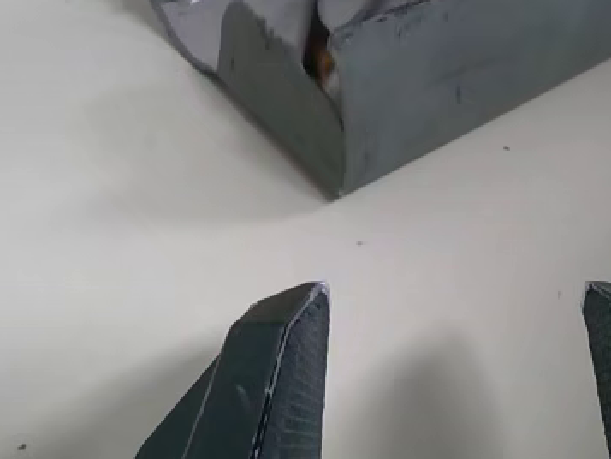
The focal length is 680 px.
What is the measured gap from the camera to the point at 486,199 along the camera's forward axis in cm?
15.6

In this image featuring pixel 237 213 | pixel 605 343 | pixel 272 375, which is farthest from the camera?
pixel 237 213

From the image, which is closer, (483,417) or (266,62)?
(483,417)

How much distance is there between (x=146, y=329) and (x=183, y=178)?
0.042m

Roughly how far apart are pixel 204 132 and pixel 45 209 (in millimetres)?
41

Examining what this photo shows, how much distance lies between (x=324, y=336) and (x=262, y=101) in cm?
7.4

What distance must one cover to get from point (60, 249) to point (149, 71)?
6.3 cm

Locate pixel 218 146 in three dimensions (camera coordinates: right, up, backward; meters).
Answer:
(-0.021, 0.020, -0.169)

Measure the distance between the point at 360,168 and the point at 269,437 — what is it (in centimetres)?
9.1

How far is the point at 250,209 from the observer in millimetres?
155

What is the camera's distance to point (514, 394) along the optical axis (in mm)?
120

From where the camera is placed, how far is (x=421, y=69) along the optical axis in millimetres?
145

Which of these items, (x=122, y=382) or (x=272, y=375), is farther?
(x=122, y=382)

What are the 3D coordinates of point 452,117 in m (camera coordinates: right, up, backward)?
(0.035, 0.027, -0.160)

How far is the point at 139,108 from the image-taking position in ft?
0.585

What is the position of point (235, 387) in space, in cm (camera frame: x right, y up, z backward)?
(-0.7, -1.7, -7.2)

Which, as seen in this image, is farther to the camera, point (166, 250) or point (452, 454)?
point (166, 250)

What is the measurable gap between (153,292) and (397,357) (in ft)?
0.166

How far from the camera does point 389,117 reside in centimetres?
14.5

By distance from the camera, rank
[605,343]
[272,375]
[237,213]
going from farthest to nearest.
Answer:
[237,213] > [605,343] > [272,375]

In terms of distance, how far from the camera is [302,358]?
8.9 cm

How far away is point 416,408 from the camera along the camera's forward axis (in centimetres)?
11.9

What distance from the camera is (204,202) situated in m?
0.156
